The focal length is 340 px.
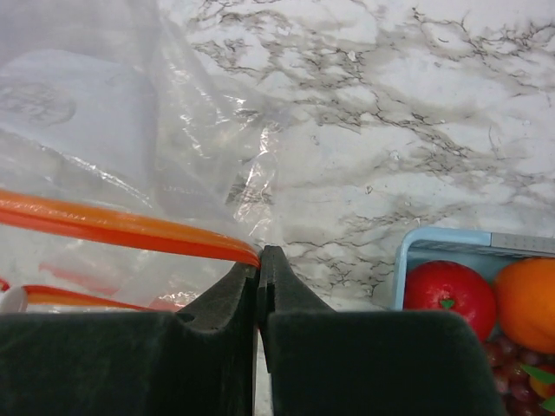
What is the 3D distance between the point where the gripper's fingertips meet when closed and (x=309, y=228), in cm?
21.9

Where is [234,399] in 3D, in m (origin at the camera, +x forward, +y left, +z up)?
(0.069, 0.009, -0.039)

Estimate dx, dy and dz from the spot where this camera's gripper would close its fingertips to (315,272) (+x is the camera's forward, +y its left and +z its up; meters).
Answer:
(0.209, -0.045, -0.048)

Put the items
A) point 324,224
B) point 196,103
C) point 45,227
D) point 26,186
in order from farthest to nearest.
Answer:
point 26,186, point 196,103, point 324,224, point 45,227

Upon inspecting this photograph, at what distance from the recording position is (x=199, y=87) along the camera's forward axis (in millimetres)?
404

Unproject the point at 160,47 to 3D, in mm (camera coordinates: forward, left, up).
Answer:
(418, 146, 201)

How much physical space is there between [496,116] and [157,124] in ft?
1.224

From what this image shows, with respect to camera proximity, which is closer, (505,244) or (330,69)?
(505,244)

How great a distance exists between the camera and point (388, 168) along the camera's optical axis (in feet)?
1.170

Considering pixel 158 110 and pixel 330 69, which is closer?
pixel 330 69

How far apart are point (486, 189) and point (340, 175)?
0.478 feet

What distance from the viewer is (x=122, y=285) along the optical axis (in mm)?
391

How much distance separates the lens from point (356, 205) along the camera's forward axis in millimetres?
358

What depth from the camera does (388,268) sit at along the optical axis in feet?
1.137

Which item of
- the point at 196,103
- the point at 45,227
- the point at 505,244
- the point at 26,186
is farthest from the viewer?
the point at 26,186

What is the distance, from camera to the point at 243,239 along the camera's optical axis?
375 millimetres

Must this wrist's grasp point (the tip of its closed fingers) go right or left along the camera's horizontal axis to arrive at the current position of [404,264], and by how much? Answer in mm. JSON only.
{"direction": "right", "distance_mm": 104}

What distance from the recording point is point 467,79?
35.2cm

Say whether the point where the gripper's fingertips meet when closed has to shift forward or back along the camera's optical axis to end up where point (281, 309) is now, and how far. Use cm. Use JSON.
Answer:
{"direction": "back", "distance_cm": 7.1}

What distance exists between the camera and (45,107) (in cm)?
43.8

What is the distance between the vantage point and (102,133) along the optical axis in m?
0.421

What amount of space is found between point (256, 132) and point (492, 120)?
0.246m

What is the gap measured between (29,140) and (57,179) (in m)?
0.068

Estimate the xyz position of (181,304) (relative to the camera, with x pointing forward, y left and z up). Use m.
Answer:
(0.377, 0.108, -0.105)

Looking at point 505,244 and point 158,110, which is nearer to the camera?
point 505,244

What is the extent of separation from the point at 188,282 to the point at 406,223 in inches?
9.54

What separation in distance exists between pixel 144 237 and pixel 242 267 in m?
0.033
